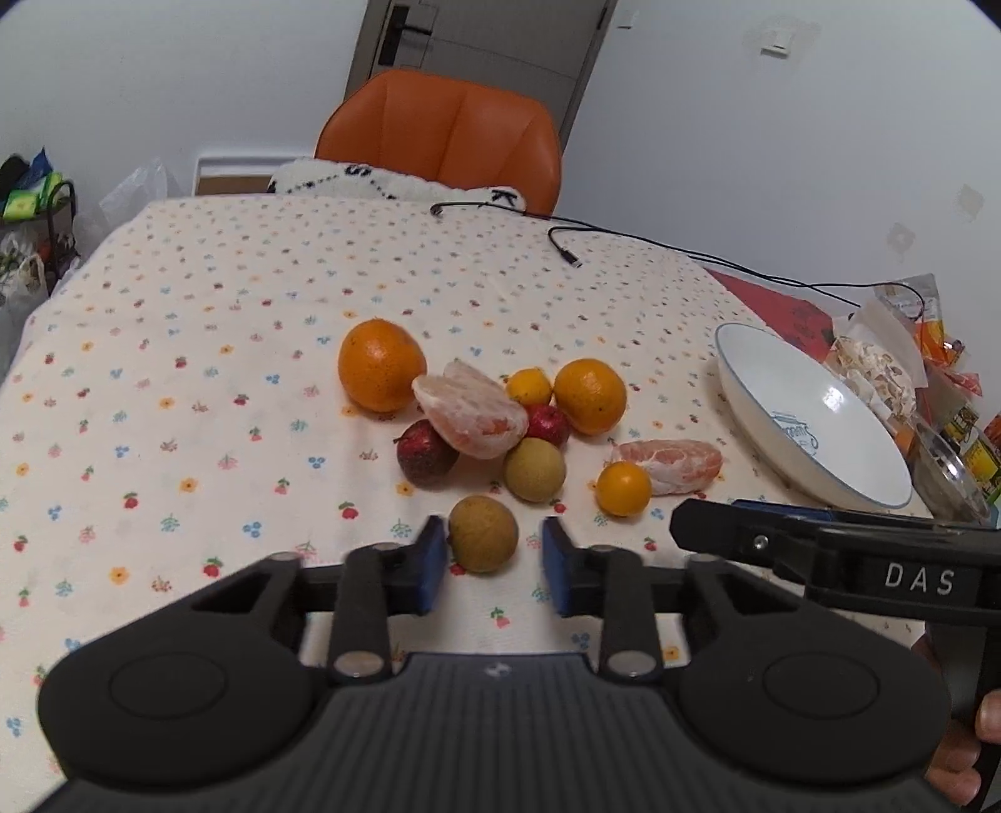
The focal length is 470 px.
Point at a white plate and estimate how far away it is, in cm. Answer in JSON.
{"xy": [814, 430], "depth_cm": 32.6}
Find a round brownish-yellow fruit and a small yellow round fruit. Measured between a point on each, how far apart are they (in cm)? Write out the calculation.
Round brownish-yellow fruit: at (481, 526), depth ≈ 15.5 cm
Small yellow round fruit: at (624, 489), depth ≈ 19.3 cm
Offset in the image plane ≈ 6.0 cm
Depth offset = 19.3 - 15.5 = 3.8 cm
Total distance = √(offset in the image plane² + depth offset²) = √(6.0² + 3.8²) = 7.1 cm
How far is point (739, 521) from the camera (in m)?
0.12
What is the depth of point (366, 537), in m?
0.16
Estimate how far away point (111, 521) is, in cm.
12.4
